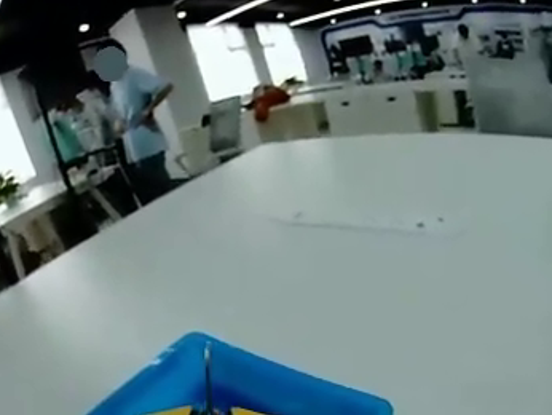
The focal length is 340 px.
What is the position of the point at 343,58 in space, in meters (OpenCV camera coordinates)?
(1.209, -2.465, 5.152)

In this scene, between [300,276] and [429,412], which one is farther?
[300,276]

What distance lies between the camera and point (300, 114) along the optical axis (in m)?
3.013

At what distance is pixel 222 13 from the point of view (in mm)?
4879

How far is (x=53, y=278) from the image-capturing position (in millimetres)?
529

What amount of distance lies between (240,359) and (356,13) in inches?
258.91

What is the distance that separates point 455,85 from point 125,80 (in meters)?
2.462

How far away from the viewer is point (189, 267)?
0.462m

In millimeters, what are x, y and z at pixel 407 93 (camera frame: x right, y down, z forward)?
(1006, -852, 2285)

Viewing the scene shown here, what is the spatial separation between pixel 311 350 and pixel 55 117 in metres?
1.841

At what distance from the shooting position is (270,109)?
3005mm

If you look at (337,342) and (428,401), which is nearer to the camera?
(428,401)

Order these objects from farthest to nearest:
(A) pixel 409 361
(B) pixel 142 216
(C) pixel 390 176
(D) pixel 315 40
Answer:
(D) pixel 315 40 → (B) pixel 142 216 → (C) pixel 390 176 → (A) pixel 409 361

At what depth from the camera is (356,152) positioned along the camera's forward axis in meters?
0.839

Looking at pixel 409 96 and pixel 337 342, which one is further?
pixel 409 96

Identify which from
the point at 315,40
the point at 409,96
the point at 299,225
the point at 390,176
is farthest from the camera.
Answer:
the point at 315,40

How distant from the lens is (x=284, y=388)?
19.1cm

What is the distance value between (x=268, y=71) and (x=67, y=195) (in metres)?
4.943

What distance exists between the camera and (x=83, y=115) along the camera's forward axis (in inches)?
87.84

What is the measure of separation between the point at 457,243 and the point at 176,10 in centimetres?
485.5

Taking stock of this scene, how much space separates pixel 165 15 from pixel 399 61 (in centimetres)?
351.1

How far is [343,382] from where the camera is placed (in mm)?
231

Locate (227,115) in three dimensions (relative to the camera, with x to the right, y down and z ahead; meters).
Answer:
(-0.313, -0.630, 2.229)
